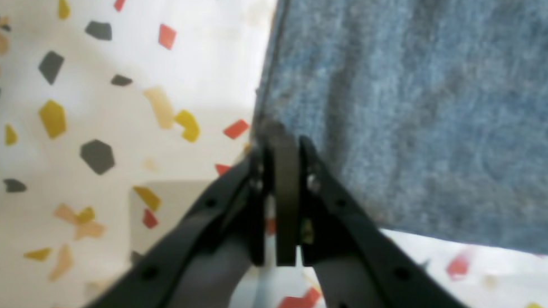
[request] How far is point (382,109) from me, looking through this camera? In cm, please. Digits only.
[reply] 12.1
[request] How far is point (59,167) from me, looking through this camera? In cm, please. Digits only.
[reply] 13.2
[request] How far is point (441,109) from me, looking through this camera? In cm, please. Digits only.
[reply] 12.0
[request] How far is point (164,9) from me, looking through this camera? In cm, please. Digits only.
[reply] 12.4
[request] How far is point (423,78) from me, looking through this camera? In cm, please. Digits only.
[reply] 12.1
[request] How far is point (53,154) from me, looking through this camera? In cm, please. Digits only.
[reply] 13.2
